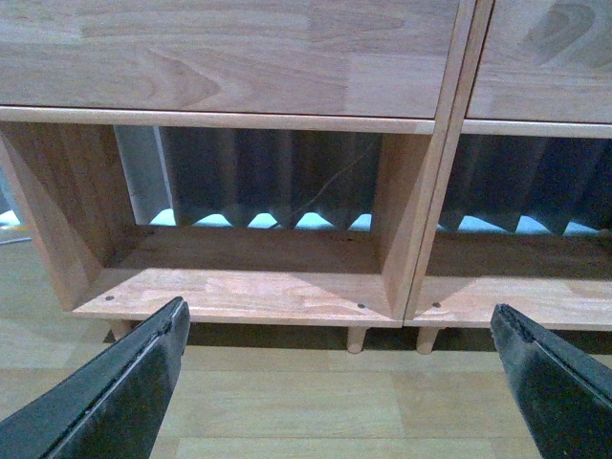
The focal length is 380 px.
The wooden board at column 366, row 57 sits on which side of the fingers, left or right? right
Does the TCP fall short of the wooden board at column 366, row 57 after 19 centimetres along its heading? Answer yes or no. Yes.
